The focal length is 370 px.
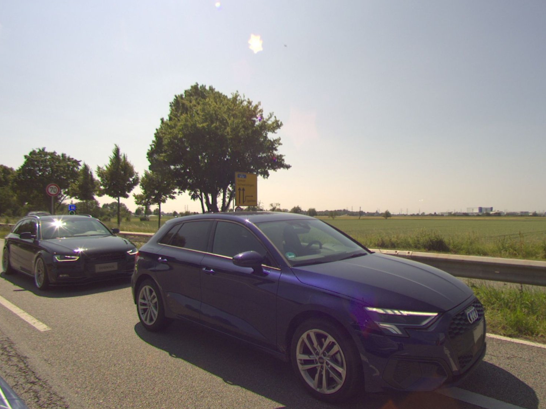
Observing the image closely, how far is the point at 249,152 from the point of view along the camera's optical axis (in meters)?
29.9

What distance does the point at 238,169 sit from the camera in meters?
30.9

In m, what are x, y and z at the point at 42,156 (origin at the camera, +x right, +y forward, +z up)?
(-36.90, 60.36, 7.40)

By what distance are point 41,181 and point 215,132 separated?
44.0m

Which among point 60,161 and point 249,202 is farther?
point 60,161

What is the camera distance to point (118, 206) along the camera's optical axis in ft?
160

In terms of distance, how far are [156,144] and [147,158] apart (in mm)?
2921

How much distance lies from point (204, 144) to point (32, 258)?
65.5ft

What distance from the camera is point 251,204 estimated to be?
25.9 meters

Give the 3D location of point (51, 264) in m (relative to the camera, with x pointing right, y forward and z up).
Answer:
(-4.12, 7.03, -1.08)

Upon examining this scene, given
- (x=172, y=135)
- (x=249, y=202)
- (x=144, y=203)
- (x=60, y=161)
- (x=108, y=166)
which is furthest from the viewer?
(x=60, y=161)

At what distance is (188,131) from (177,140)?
1819 mm

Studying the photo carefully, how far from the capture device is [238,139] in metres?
26.0

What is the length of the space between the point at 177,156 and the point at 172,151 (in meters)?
0.57

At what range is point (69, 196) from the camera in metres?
63.0

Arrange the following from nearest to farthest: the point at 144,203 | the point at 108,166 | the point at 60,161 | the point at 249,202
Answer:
the point at 249,202 < the point at 144,203 < the point at 108,166 < the point at 60,161

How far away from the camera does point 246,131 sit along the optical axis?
96.4 ft

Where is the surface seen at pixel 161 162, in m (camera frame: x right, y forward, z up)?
(-9.67, 32.38, 3.56)

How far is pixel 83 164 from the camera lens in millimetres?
55951

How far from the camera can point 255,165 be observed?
91.1ft

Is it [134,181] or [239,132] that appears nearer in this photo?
[239,132]

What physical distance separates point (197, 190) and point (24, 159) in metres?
42.7

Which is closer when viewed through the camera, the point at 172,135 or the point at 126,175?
the point at 172,135
